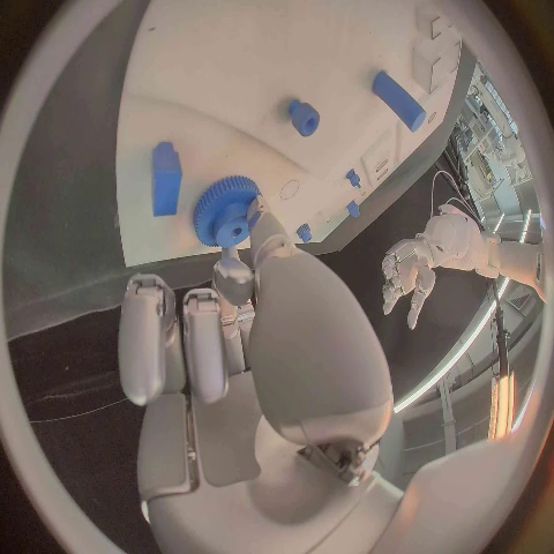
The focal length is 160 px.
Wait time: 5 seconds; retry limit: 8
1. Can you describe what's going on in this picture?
A pale robotic hand is reaching toward a blue toothed part on a light-coloured board, where several other blue parts are also placed. A second robotic hand is visible on the right, with a bright indoor workspace behind it.
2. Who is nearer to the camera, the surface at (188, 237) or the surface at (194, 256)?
In the depth comparison of the surface at (188, 237) and the surface at (194, 256), the closer one is the surface at (188, 237).
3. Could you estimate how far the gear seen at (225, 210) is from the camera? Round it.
As far as I can tell, the gear seen at (225, 210) is 11 cm from the camera.
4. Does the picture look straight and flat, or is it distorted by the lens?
Distorted, with a fisheye look
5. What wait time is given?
5 seconds
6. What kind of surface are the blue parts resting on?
They are on a light, whitish board or tabletop.
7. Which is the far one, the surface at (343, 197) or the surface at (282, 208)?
Between the surface at (343, 197) and the surface at (282, 208), the greater distance from the camera belongs to the surface at (343, 197).
